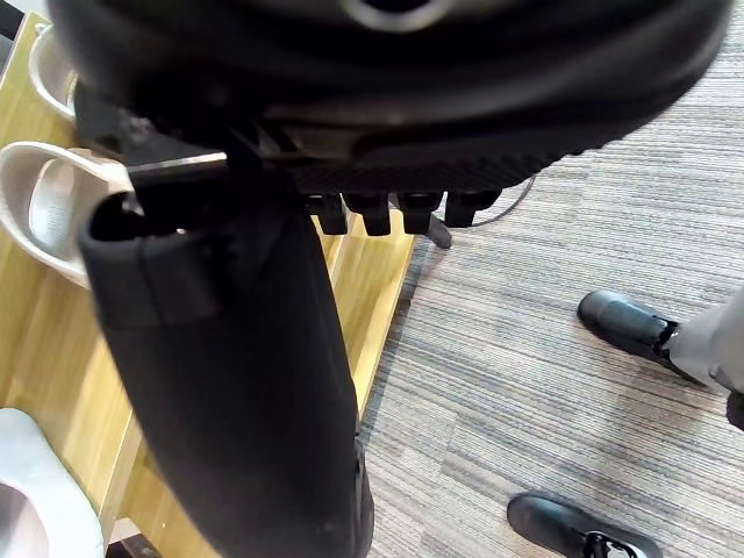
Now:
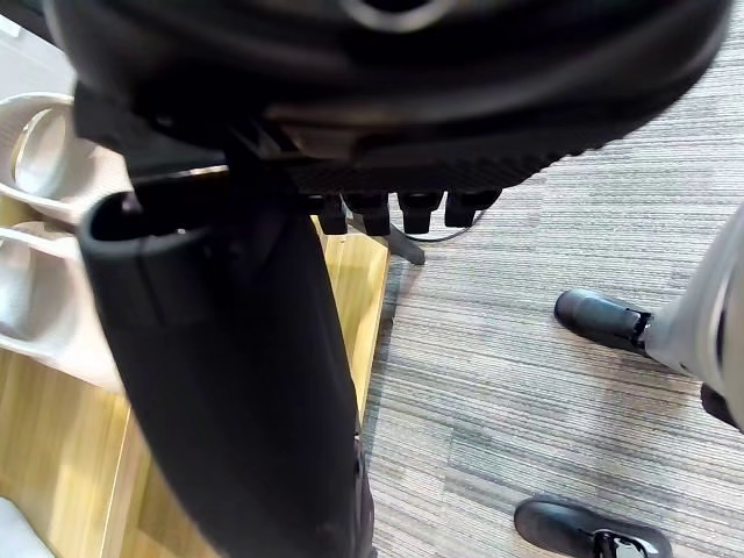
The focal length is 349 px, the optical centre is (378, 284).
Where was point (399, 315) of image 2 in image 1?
[417, 297]
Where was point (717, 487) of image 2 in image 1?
[719, 506]
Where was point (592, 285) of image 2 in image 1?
[620, 288]
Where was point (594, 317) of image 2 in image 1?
[618, 321]
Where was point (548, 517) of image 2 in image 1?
[541, 513]
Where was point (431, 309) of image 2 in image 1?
[451, 295]
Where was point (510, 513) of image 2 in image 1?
[504, 503]
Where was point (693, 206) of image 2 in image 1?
[738, 219]
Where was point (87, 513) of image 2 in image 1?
[104, 434]
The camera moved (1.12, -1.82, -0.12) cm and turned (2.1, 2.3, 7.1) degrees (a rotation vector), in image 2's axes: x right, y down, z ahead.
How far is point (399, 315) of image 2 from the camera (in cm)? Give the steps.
In image 1: (417, 297)
Lens distortion: small
With the camera's turn undone = (417, 297) rotated by (-2.1, -2.3, -7.1) degrees = (405, 306)
Shift in y = 306 - 315 = -9 px, too small to triangulate
Depth ≈ 64.9 cm
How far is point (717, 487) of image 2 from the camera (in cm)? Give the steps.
In image 1: (719, 506)
Lens distortion: too large to triangulate
Depth ≈ 42.9 cm
